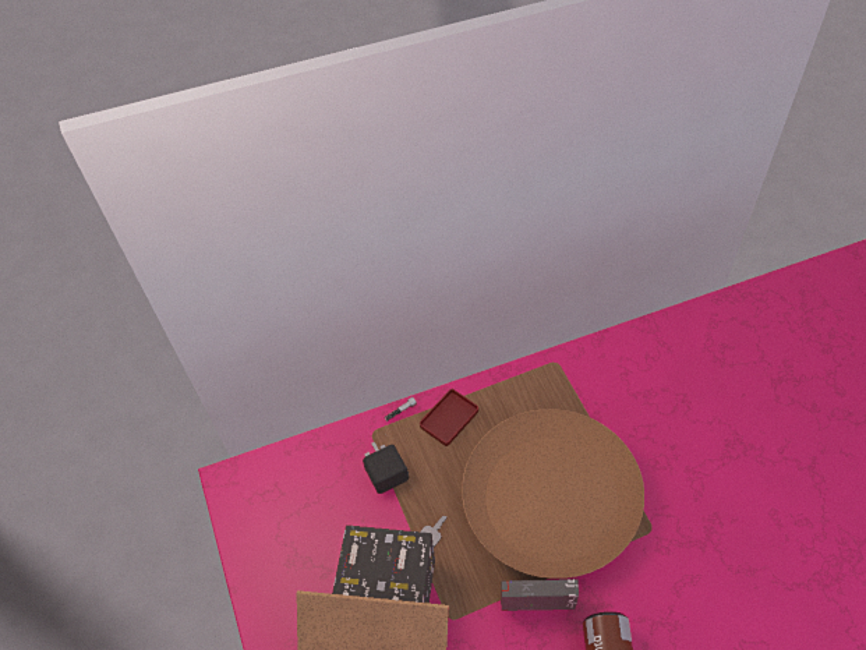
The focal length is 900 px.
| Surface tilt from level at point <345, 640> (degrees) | 55° |
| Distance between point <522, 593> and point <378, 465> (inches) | 9.6 inches |
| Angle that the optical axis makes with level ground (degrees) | 55° |
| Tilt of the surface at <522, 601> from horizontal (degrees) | 88° |
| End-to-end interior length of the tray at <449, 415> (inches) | 2.6 inches |
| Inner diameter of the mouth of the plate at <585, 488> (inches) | 8.8 inches |
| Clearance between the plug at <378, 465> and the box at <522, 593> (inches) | 7.4 inches |
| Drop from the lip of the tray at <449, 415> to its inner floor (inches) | 0.3 inches |
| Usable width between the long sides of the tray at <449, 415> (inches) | 1.8 inches |
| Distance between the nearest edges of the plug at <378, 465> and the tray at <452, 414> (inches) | 2.0 inches |
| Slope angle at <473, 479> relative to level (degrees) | 43° |
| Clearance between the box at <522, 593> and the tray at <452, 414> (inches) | 8.2 inches |
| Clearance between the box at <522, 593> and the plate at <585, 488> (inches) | 0.4 inches |
